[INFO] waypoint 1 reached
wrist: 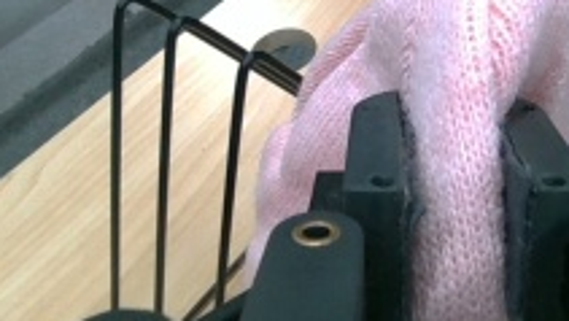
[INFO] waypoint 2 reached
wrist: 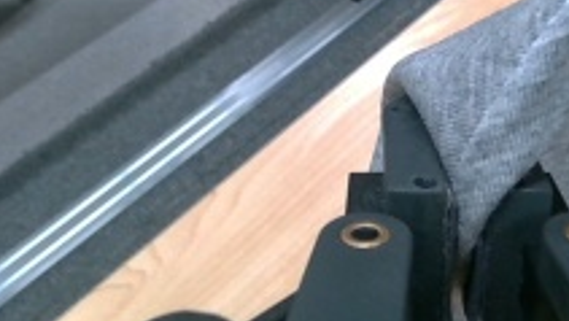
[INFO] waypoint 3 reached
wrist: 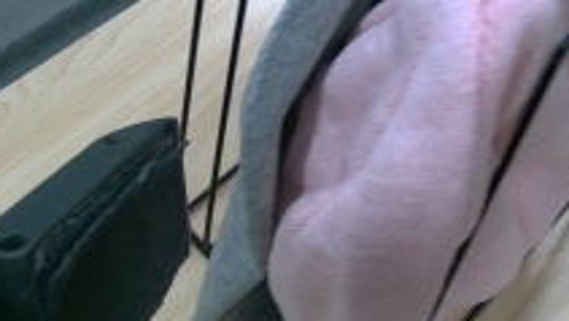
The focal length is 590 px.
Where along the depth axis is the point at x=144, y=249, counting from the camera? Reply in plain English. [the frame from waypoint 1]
0.357 m, roughly.

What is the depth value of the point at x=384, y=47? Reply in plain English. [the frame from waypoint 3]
It's 0.155 m away.

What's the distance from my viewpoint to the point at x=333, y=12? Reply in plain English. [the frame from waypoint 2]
Around 1.400 m.

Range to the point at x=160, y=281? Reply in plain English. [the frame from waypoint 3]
About 0.091 m.

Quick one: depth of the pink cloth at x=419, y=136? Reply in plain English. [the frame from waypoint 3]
Its depth is about 0.131 m.

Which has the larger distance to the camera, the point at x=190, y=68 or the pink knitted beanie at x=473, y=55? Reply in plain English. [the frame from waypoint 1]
The point at x=190, y=68 is farther.

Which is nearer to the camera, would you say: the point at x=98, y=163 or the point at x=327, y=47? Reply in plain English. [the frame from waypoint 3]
The point at x=98, y=163.

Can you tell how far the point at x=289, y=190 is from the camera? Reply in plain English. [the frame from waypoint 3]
It's 0.188 m away.

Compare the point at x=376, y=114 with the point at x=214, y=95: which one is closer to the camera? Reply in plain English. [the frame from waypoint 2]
Closer: the point at x=376, y=114

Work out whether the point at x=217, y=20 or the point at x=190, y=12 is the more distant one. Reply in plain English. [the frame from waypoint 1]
The point at x=190, y=12.

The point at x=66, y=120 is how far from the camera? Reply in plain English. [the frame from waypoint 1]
Depth: 1.304 m.

